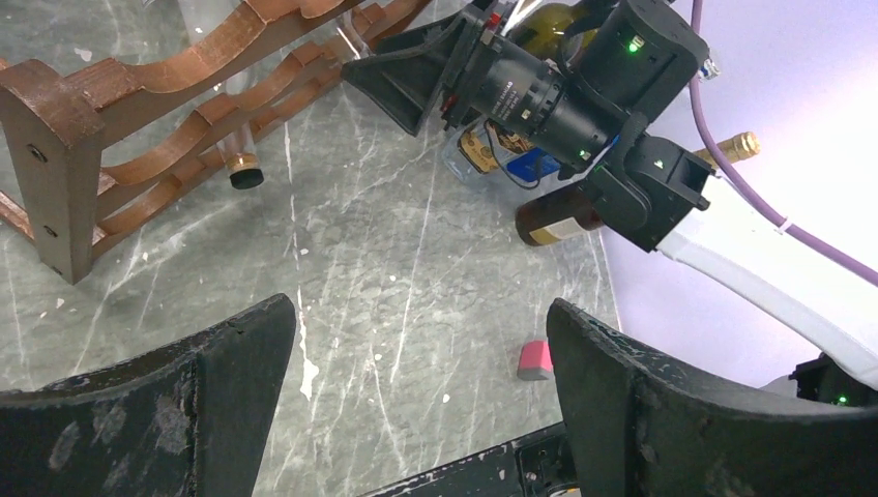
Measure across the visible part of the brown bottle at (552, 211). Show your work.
True size ≈ 6.9 cm
Opposite edges: (546, 195), (564, 238)
Size in the image = √((564 - 546)² + (238 - 195)²) = 47 px
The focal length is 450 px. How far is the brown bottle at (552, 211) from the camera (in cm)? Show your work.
Distance from the camera = focal length · true size / size in the image = 450 · 6.9 / 47 = 66.1 cm
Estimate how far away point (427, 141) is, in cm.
62.9
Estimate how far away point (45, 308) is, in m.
0.336
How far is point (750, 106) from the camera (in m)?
0.713
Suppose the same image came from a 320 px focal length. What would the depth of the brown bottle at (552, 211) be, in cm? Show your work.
Distance from the camera = focal length · true size / size in the image = 320 · 6.9 / 47 = 47.0 cm
